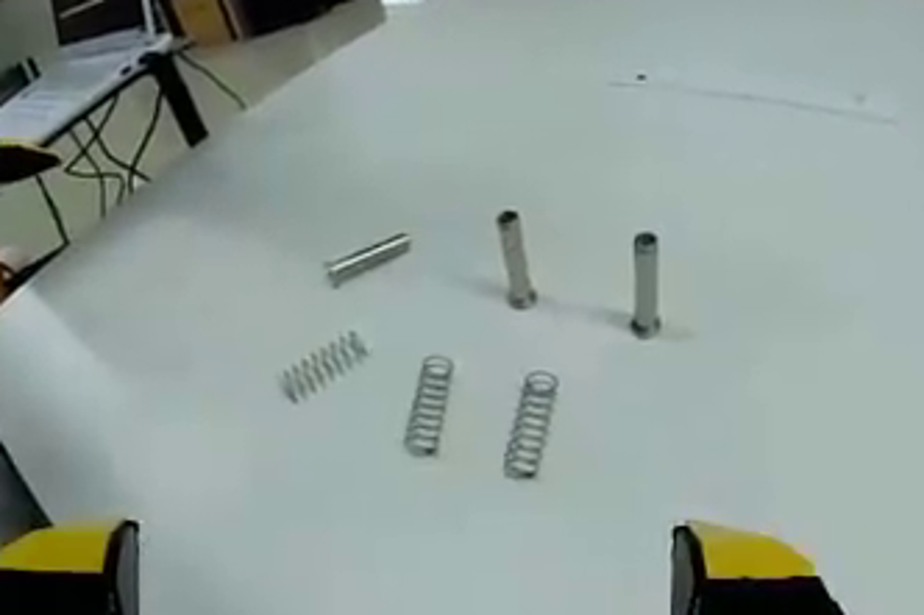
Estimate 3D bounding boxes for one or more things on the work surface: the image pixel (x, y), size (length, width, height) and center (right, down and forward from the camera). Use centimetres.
1. metal cylindrical pin: [647, 249], [1.2, 1.1, 5.4], [9.2, -0.6, 28.4] cm

